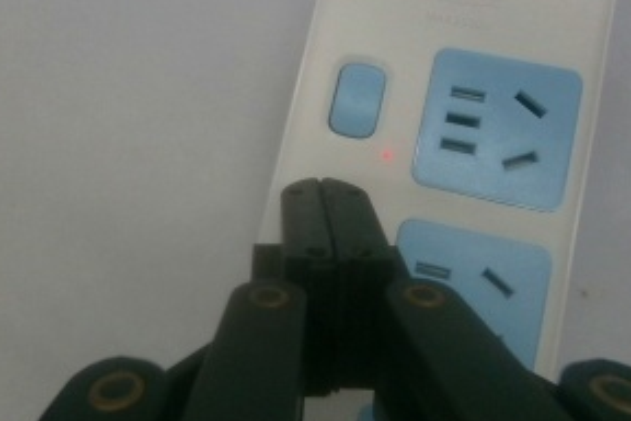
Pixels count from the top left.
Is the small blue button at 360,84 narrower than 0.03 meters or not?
Yes
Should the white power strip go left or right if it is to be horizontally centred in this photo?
Left
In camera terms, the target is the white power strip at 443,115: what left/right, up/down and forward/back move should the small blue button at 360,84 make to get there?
Right: 0.019 meters / down: 0.008 meters / back: 0.004 meters
